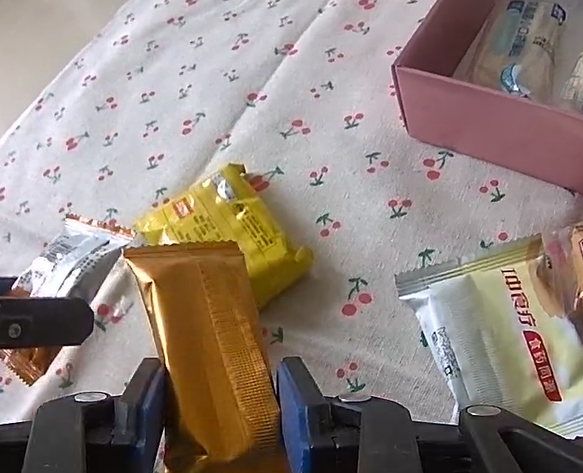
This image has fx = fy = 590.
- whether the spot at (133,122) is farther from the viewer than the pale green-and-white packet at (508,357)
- yes
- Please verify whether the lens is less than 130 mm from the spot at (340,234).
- no
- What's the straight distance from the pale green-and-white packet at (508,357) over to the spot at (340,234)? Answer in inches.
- about 3.9 in
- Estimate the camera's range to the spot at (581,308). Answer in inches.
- about 7.9 in
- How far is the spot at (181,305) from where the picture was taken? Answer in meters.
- about 0.136 m
